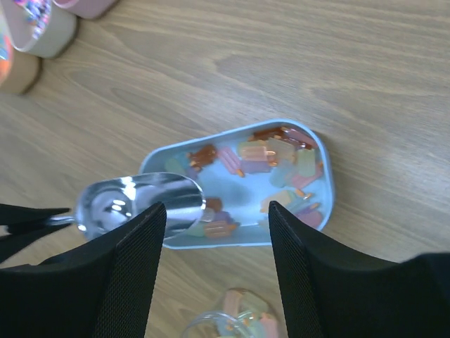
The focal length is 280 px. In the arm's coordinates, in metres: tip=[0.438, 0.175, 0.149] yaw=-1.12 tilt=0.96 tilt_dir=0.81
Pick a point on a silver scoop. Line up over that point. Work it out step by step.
Silver scoop: at (108, 203)
Going straight down, the gripper lands at: (279, 191)
Offset right in the image ≈ -0.120 m
Offset up in the image ≈ -0.007 m
Image right, in the arm's axes = (cos(yaw), sin(yaw)) = (cos(-1.12), sin(-1.12)) = (0.436, -0.900)
Image up, in the arm's axes = (-sin(yaw), cos(yaw)) = (0.900, 0.436)
Move = offset right · image right + offset up · image up = -0.120 · (0.436, -0.900) + (-0.007) · (0.900, 0.436) = (-0.059, 0.105) m
Target = tip + move = (0.438, 0.175) + (-0.059, 0.105) = (0.379, 0.280) m
Distance to move = √((-0.059)² + 0.105²) = 0.120 m
Already lined up (within 0.02 m)? 0.120 ≥ 0.02, so no
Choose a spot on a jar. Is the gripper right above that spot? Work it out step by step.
Jar: at (241, 315)
Going straight down, the gripper lands at: (279, 191)
Offset right in the image ≈ -0.040 m
Offset up in the image ≈ -0.127 m
Image right, in the arm's axes = (cos(yaw), sin(yaw)) = (cos(-1.12), sin(-1.12)) = (0.436, -0.900)
Image up, in the arm's axes = (-sin(yaw), cos(yaw)) = (0.900, 0.436)
Move = offset right · image right + offset up · image up = -0.040 · (0.436, -0.900) + (-0.127) · (0.900, 0.436) = (-0.132, -0.019) m
Target = tip + move = (0.438, 0.175) + (-0.132, -0.019) = (0.306, 0.156) m
Distance to move = √((-0.132)² + (-0.019)²) = 0.133 m
Lined up (within 0.02 m)? 0.133 ≥ 0.02, so no
